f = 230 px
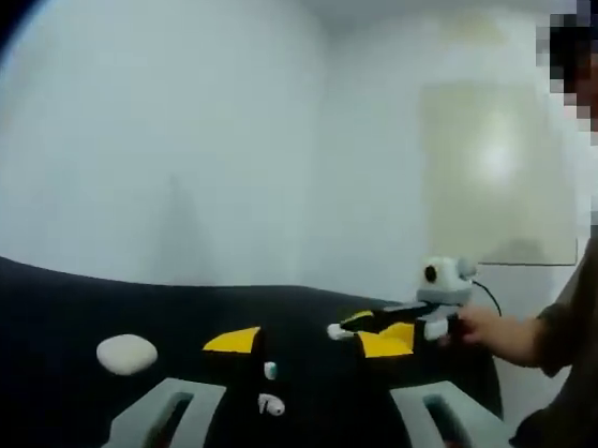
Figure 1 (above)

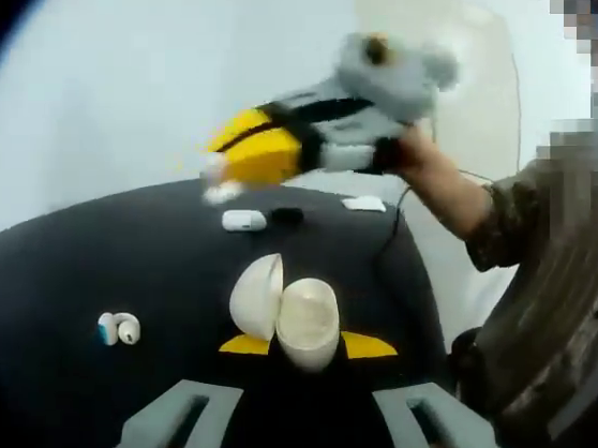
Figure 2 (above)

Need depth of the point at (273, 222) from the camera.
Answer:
0.340 meters
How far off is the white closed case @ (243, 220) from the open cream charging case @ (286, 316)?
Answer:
0.215 meters
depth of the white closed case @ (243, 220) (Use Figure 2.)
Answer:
0.291 meters
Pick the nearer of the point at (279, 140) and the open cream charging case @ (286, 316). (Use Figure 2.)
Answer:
the open cream charging case @ (286, 316)
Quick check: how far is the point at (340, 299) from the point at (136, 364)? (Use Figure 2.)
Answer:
0.147 meters
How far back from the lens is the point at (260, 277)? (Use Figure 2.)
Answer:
0.095 meters
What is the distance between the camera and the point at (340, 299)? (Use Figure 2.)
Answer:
0.165 meters
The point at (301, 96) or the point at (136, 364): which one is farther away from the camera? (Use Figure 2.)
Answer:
the point at (301, 96)
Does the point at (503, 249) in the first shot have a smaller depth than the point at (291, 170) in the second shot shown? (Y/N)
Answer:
N
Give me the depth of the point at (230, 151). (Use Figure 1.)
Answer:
0.676 meters
